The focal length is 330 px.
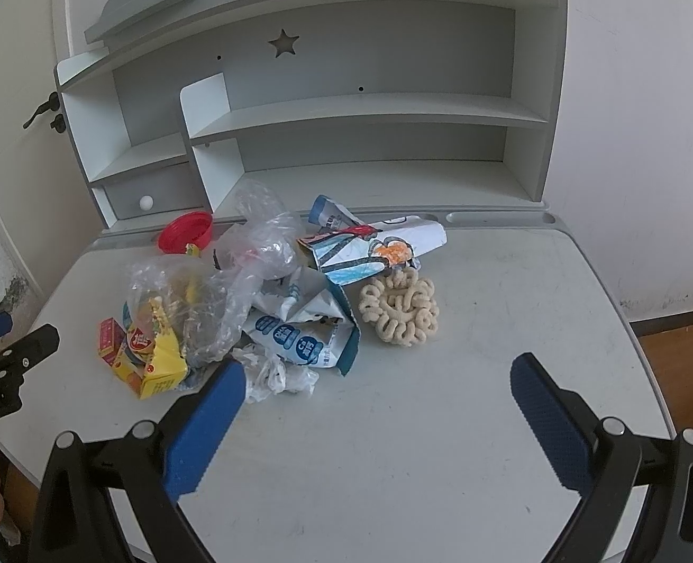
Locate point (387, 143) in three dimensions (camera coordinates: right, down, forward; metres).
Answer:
(0.066, -0.232, 0.510)

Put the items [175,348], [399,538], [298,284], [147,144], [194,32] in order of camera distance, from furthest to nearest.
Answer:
[147,144] > [194,32] > [298,284] > [175,348] > [399,538]

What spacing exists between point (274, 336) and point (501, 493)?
0.199 metres

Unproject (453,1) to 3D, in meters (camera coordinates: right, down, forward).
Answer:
(0.148, -0.421, 0.330)

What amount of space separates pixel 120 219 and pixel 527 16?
77.0cm

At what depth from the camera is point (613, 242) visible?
63.6cm

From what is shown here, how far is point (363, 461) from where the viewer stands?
7.69 inches

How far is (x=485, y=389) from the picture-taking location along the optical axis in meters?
0.220

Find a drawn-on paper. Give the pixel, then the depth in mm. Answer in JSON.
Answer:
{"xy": [377, 247], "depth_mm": 271}

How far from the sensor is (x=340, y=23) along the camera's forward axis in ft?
1.237

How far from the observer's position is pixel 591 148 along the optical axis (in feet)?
1.620

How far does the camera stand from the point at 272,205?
270 mm

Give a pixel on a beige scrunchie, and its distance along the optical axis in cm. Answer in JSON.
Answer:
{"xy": [401, 310], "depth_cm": 25.6}

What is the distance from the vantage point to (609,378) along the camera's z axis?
0.649 ft

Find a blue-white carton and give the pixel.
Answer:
(308, 326)

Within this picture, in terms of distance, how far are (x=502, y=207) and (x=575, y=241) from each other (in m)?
0.111

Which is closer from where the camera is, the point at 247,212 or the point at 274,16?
the point at 247,212

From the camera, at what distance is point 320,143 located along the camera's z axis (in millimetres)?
518

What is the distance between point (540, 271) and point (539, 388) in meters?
0.269

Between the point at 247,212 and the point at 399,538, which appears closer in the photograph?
the point at 399,538
